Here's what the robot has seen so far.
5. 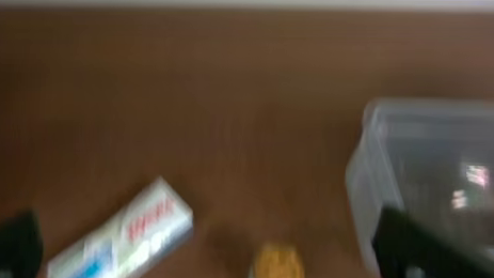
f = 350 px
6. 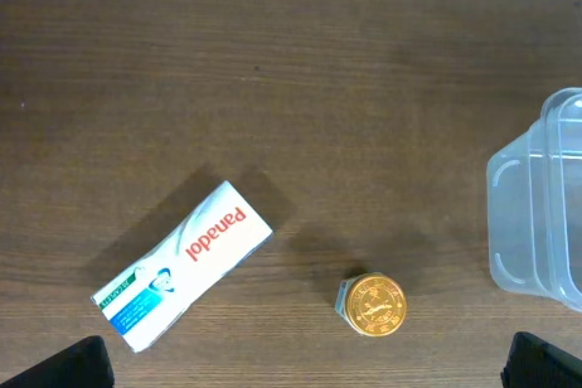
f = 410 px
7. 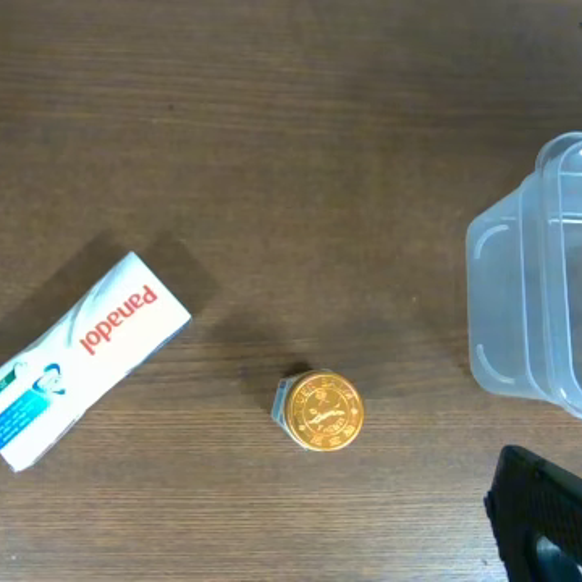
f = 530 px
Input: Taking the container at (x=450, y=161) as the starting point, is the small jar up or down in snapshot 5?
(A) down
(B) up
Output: A
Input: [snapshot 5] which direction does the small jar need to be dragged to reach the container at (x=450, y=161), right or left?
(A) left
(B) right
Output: B
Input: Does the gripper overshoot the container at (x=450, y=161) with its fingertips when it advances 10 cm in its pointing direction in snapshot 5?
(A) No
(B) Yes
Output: A
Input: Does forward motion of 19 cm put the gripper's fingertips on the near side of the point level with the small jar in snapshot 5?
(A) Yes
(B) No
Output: B
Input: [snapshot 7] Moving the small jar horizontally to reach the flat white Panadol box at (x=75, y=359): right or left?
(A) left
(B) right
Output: A
